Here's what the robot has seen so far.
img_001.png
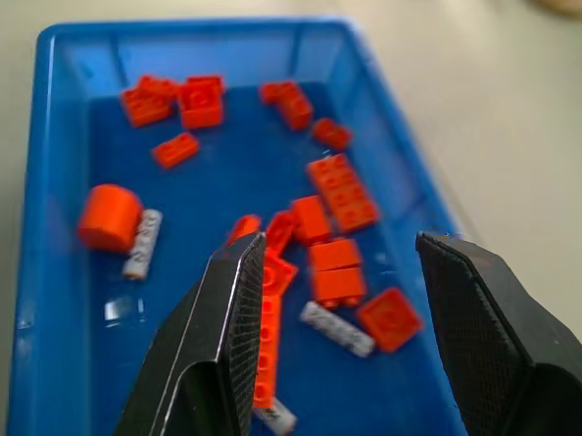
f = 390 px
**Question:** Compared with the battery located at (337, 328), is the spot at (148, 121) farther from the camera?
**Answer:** yes

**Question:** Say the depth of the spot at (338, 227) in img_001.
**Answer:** Roughly 28 cm from the viewpoint.

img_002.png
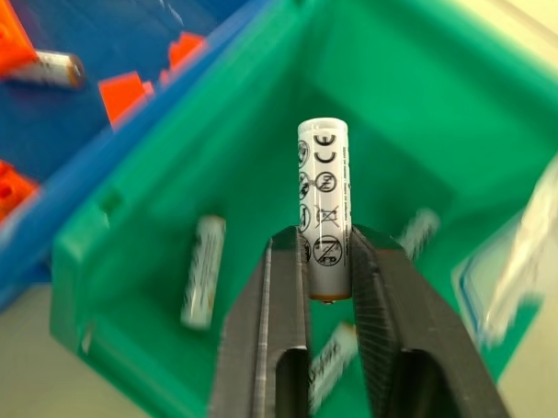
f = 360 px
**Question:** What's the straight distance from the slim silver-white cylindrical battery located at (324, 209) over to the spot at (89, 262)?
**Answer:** About 7 cm apart.

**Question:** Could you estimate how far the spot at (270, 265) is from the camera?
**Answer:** Around 7 cm.

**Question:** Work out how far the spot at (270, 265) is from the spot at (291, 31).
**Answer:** Looks like 10 cm.

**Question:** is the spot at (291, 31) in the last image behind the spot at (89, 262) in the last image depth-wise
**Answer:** yes

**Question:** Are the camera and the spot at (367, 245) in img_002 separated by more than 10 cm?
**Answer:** no

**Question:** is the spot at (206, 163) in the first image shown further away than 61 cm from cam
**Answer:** no

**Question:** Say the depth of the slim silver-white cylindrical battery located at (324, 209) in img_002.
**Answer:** Maybe 9 cm.

